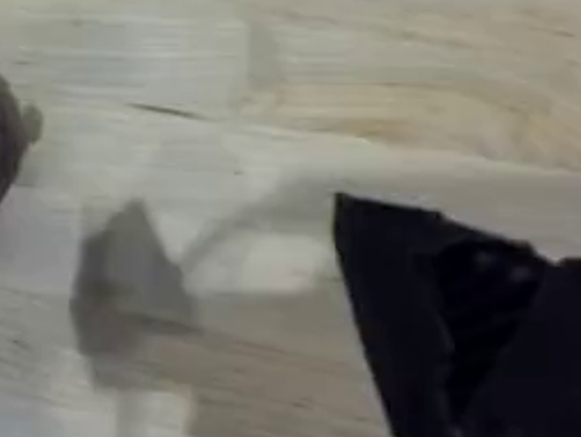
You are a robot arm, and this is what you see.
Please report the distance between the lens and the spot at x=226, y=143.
around 14.6 inches
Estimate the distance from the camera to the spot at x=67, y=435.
around 14.3 inches
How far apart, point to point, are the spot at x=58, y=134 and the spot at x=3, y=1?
around 2.8 inches
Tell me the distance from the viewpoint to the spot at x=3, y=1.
around 14.6 inches
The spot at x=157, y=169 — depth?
around 14.5 inches
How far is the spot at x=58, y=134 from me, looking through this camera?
around 14.6 inches
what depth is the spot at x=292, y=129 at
around 14.6 inches
